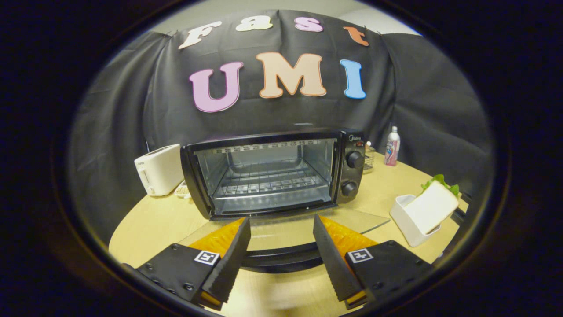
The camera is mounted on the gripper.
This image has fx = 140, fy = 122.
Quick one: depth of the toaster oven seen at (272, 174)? roughly 42.3cm
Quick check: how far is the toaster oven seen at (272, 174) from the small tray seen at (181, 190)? roughly 31.8cm
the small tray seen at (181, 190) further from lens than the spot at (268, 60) no
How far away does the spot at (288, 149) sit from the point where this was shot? roughly 48.4cm
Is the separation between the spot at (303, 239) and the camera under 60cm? yes
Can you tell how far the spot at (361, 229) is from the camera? roughly 23.7cm
